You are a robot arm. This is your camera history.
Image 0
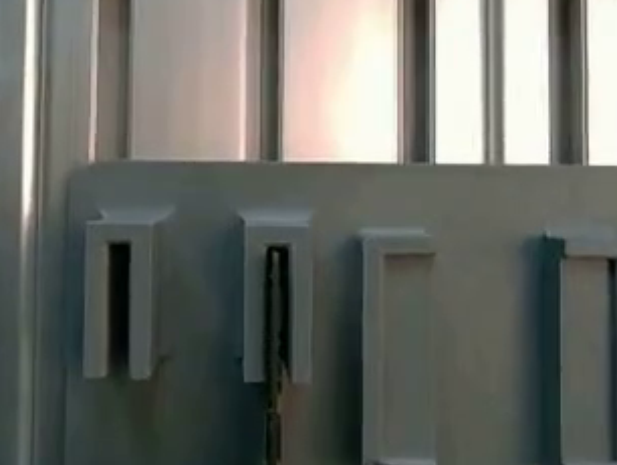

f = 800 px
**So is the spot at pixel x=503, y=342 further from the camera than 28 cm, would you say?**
No

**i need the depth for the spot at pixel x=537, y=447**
21.6 cm, roughly.

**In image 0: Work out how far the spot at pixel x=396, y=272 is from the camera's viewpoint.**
Looks like 20.0 cm.

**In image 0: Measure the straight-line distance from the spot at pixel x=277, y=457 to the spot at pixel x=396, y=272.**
roughly 5.4 cm

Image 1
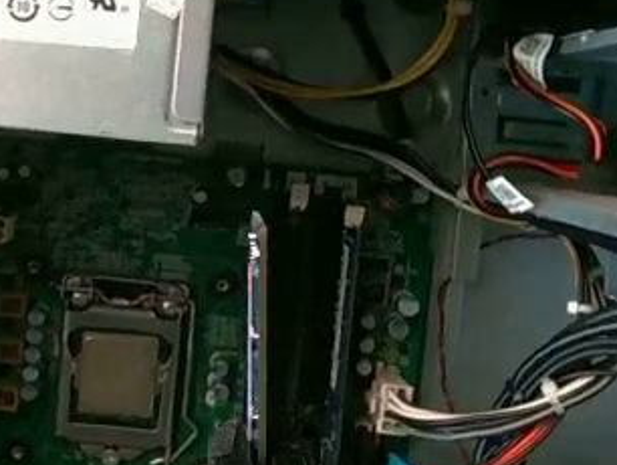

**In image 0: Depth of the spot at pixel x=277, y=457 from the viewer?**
Looks like 20.4 cm.

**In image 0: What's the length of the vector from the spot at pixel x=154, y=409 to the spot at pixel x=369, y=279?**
They're about 6.4 cm apart.

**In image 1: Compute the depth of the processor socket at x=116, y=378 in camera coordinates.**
31.2 cm, roughly.

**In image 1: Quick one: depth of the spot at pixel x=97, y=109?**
Its depth is about 16.7 cm.

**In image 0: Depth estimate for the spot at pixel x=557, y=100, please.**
The camera is 21.8 cm from the spot at pixel x=557, y=100.

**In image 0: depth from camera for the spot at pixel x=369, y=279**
19.7 cm, roughly.

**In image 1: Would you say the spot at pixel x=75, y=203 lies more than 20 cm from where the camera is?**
Yes

